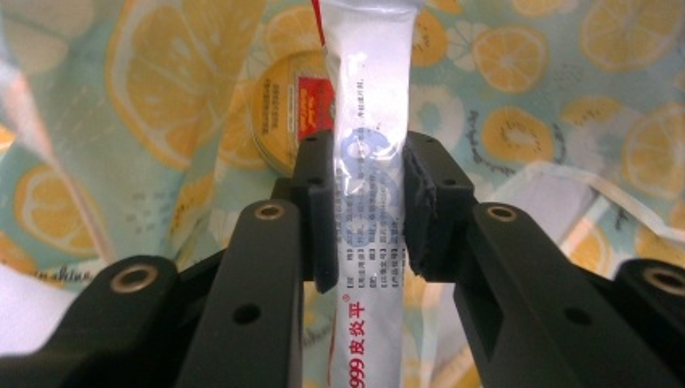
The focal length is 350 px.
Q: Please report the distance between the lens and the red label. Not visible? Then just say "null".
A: About 17.0 cm
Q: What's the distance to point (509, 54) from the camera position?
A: About 22.9 cm
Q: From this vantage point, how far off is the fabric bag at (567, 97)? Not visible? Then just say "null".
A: About 21.8 cm
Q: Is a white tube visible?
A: Yes
